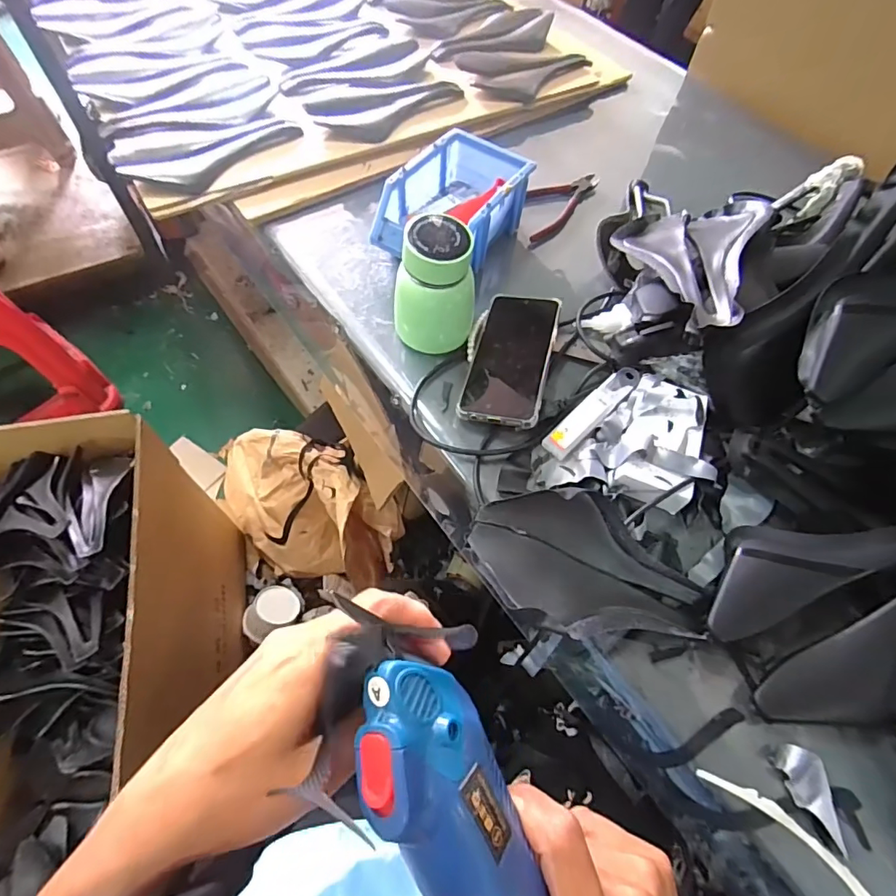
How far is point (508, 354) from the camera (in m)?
0.501
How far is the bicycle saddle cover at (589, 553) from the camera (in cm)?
39.1
